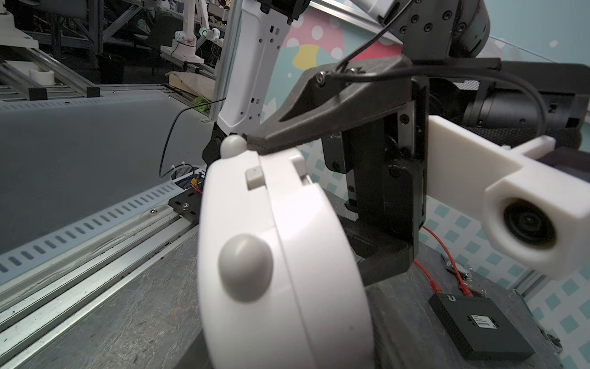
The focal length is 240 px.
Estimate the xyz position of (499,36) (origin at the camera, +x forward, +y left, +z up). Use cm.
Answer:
(50.7, -45.9, 30.8)

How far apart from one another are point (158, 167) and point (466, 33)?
57.1cm

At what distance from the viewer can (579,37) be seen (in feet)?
1.506

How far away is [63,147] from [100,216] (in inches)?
8.47

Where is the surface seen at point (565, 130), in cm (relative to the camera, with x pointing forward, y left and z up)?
(14.9, -17.8, 3.3)

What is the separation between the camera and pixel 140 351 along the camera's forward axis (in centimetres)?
27.4

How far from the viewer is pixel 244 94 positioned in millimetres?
385

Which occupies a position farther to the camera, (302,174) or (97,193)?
(97,193)

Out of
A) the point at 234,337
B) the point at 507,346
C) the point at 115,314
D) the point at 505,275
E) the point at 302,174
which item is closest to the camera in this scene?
the point at 234,337

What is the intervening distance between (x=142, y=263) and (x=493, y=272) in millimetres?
840

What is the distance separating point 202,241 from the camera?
0.232 ft

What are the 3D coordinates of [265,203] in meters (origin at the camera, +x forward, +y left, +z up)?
(0.076, 0.009, -0.005)

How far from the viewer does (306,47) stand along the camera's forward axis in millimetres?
679

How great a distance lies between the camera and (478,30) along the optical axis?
18.3 cm

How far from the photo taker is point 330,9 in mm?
604

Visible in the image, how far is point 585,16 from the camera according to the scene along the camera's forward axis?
447 mm

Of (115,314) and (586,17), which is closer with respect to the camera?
(115,314)

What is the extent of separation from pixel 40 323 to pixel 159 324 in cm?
10.9

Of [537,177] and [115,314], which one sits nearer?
[537,177]

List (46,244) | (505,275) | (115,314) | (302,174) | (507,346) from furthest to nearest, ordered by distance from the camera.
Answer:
(505,275), (507,346), (46,244), (115,314), (302,174)

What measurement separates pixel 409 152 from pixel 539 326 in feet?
2.377

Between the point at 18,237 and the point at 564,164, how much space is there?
525 millimetres

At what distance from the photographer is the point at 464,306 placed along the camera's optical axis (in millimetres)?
473
